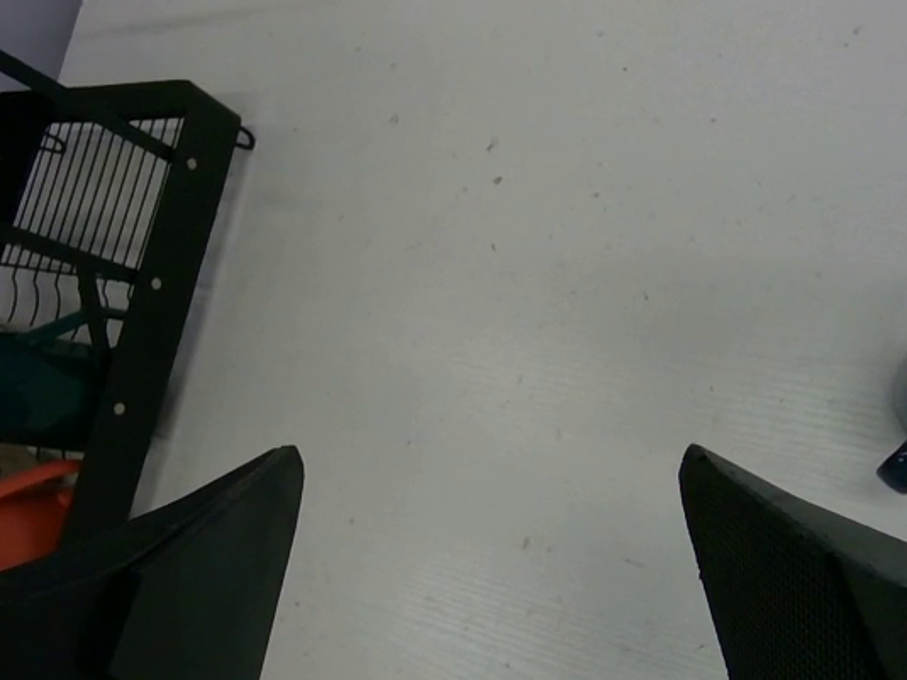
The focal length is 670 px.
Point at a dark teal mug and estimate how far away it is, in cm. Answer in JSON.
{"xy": [11, 387], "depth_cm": 42.6}
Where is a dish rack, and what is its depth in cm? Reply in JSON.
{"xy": [85, 206], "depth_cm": 62.5}
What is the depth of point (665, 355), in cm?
36.8
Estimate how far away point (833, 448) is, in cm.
32.4
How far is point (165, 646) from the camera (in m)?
0.086
